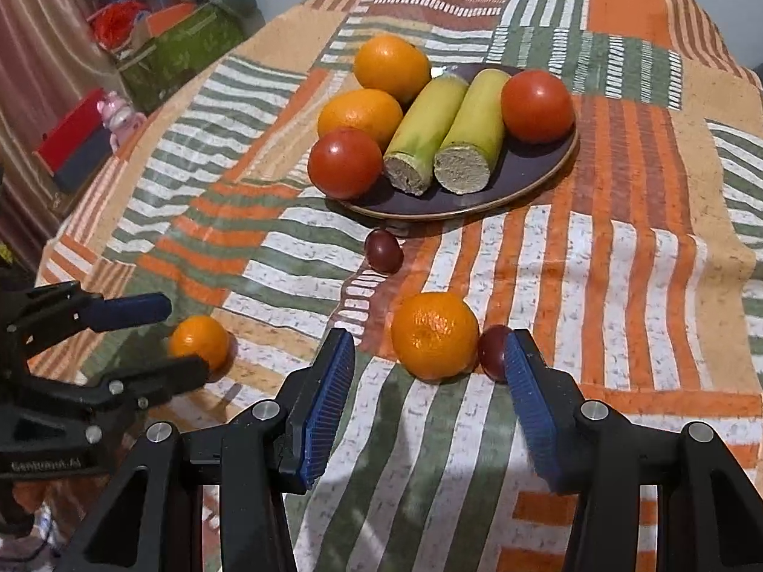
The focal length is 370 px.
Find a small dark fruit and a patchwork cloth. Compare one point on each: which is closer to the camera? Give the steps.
Small dark fruit: at (382, 250), depth ≈ 20.0 cm
Patchwork cloth: at (678, 272), depth ≈ 16.1 cm
Comparison: 16.1 < 20.0
Answer: patchwork cloth
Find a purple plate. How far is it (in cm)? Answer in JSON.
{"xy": [526, 165], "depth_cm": 22.9}
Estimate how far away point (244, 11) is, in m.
1.199
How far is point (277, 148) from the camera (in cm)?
31.0
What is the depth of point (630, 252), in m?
0.168
